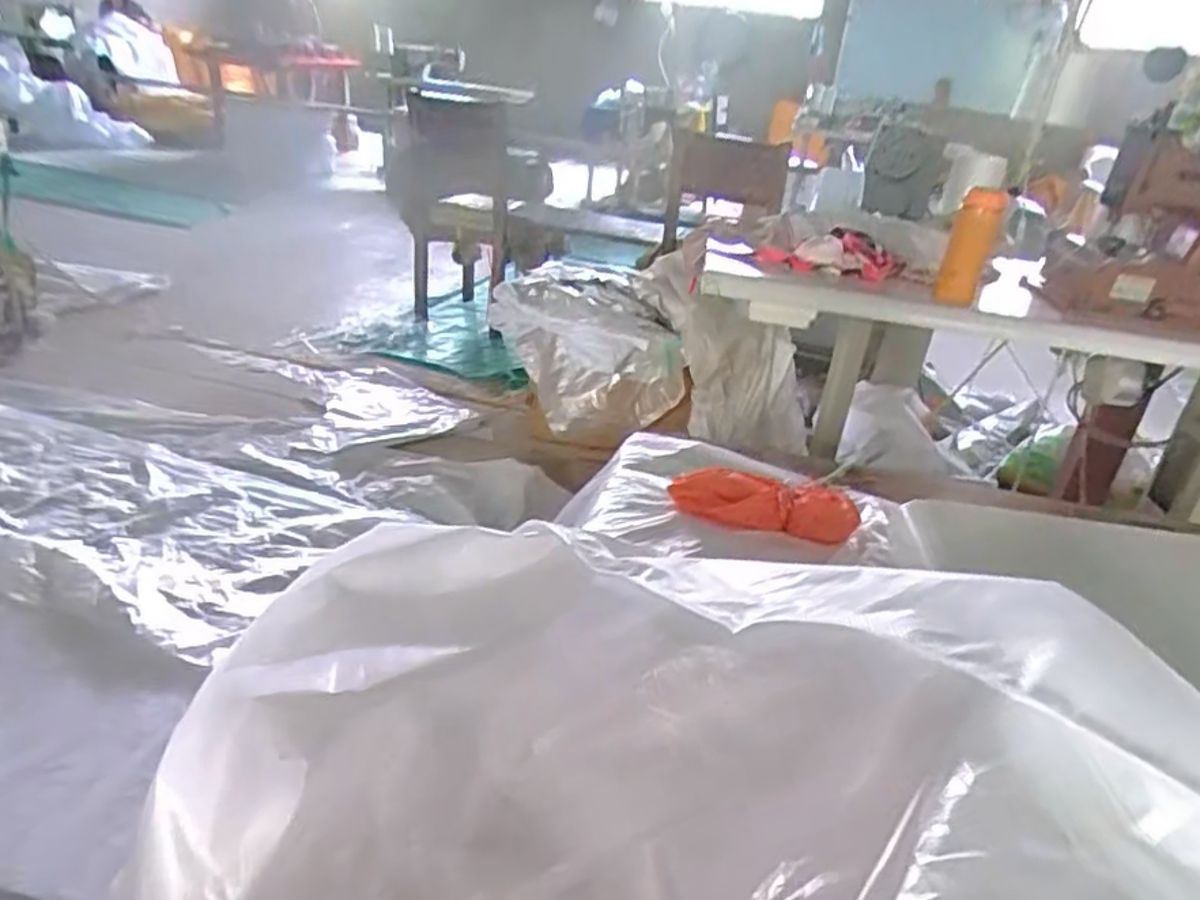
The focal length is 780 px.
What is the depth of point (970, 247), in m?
1.216
